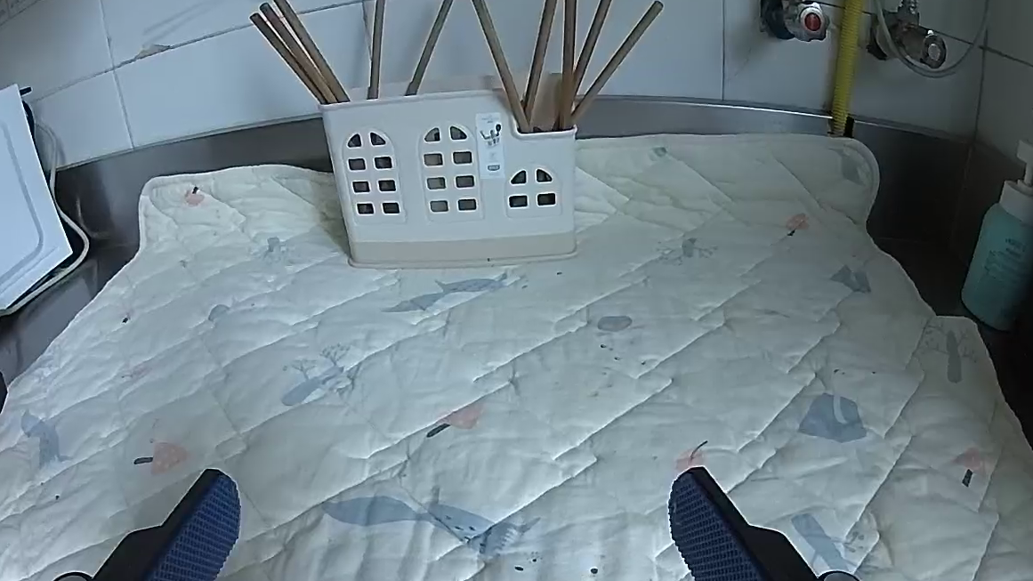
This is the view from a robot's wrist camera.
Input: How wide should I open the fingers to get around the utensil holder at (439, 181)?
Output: 18.7 centimeters
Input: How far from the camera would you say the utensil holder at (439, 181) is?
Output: 40.8 centimeters
